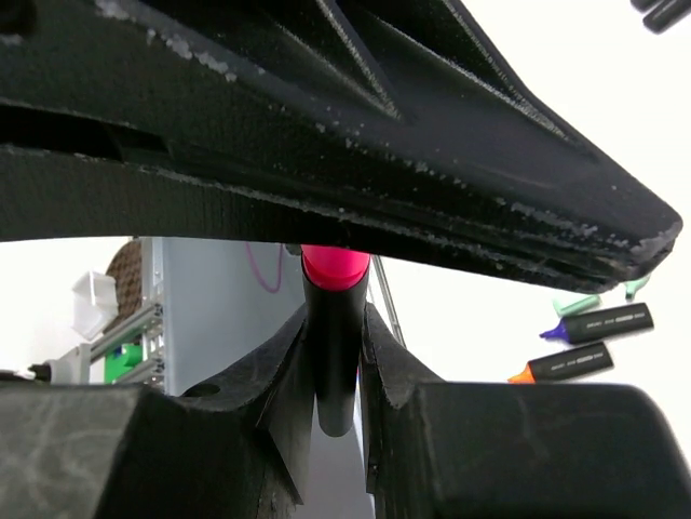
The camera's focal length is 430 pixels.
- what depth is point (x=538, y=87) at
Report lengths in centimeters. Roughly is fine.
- 52 cm
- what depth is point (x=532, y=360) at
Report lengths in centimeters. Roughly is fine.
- 43 cm
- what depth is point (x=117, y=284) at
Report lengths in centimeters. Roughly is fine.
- 130 cm
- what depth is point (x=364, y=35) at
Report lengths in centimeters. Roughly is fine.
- 7 cm
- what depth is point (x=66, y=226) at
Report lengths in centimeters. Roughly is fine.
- 6 cm
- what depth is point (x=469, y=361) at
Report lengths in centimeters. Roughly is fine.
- 48 cm
